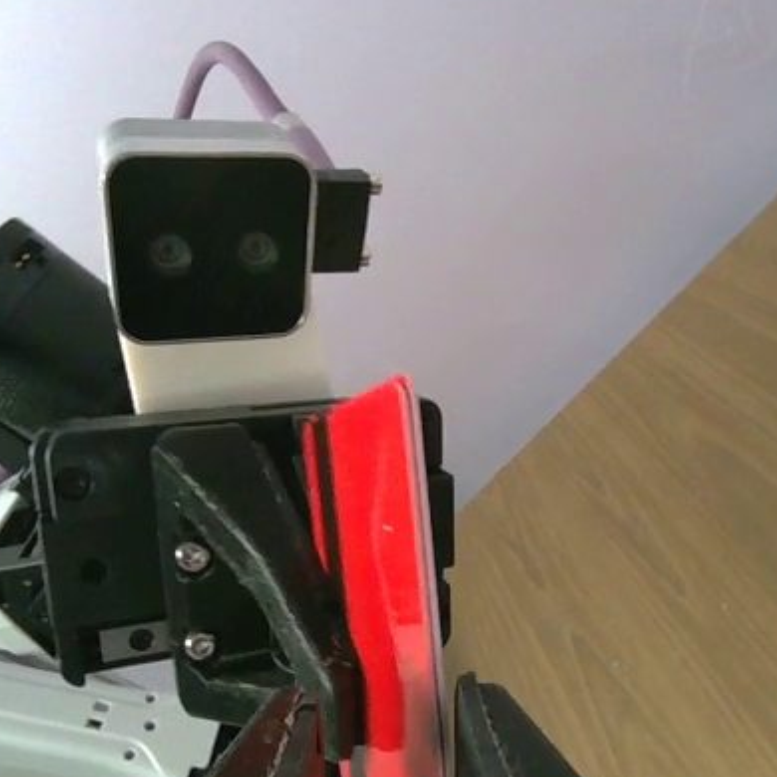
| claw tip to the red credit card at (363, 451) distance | 1.5in |
